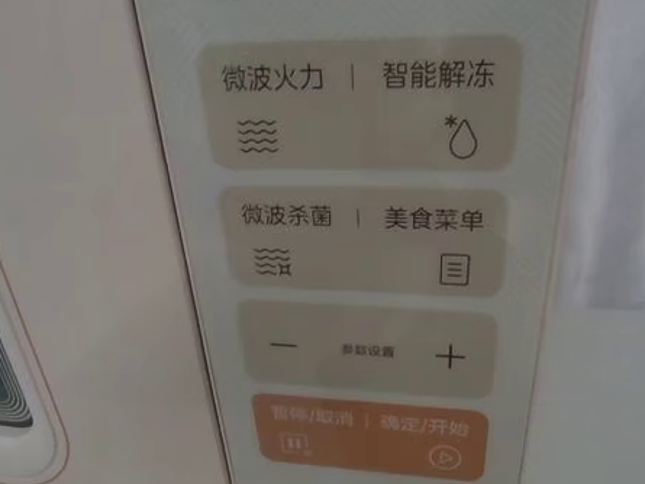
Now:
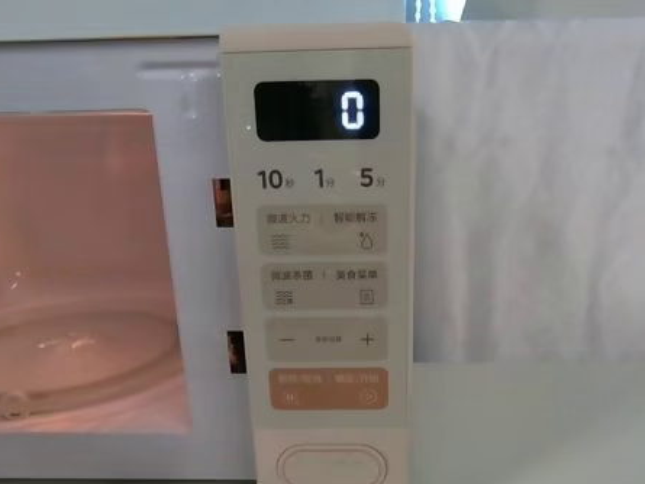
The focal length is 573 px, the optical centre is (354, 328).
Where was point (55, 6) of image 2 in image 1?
out of view
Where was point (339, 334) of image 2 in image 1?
[391, 341]
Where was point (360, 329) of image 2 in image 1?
[436, 336]
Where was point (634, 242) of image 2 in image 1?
out of view
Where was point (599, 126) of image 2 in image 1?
out of view
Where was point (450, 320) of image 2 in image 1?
[574, 244]
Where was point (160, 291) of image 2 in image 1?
hidden
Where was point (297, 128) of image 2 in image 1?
out of view
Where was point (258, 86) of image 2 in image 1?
out of view
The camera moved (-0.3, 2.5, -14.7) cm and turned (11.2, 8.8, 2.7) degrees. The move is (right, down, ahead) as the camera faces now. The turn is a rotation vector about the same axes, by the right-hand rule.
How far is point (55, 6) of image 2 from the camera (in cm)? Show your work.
Match in image 1: out of view, so can't triangulate
Depth ≈ 70.1 cm
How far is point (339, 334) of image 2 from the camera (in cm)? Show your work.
Match in image 1: (391, 341)
Lens distortion: small
With the camera's turn undone = (391, 341) rotated by (-11.2, -8.8, -2.7) degrees = (306, 456)
Shift in y = 456 − 334 = 122 px
Pixels from centre = 456 − 328 = 128 px
Depth = (focal length × move down − pixels from centre × move ahead) ÷ shift = (573 × 2.5 − 128 × (-14.7)) ÷ 122 = (1432.5 − (-1881.6)) ÷ 122 = 3314.1 ÷ 122 = 27.2 cm
